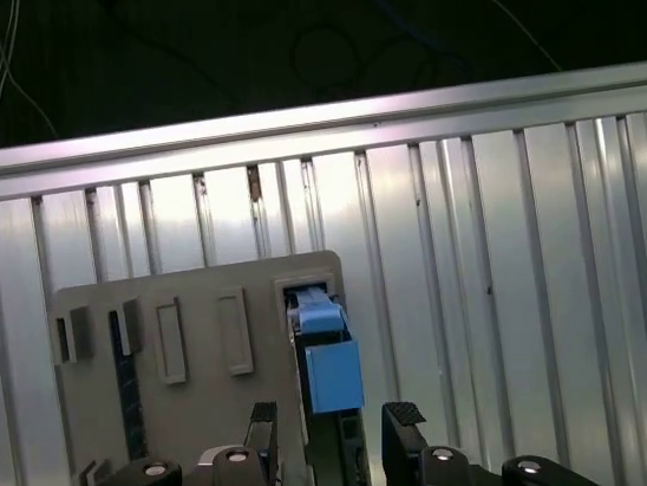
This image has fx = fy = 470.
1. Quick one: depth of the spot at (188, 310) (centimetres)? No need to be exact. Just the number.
33
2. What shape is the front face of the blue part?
Rectangular
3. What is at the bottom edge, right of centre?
A black gripper finger
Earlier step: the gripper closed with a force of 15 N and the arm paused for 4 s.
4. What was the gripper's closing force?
The gripper closed with a force of 15 N.
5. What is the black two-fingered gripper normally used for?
Grasping
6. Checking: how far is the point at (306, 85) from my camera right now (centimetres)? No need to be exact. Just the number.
119
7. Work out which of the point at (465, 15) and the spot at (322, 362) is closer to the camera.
spot at (322, 362)
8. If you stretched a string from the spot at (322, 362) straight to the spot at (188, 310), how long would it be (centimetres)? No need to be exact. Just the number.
17
